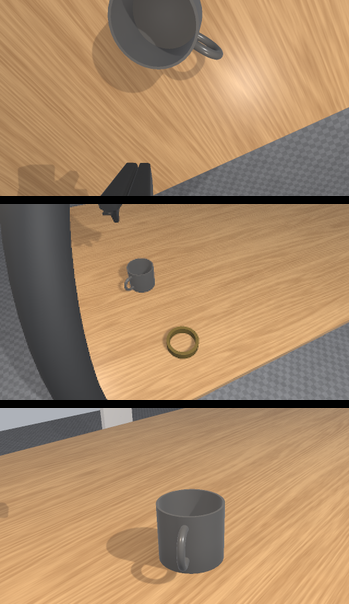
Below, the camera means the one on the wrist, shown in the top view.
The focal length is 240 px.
<question>Along the direction of approach, how far does the mug lie ahead of the tips (cm)? Format: JSON</question>
<answer>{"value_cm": 25.6}</answer>
<question>Is the gripper lined up with the mug to within 5 centimeters? Format: JSON</question>
<answer>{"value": true}</answer>
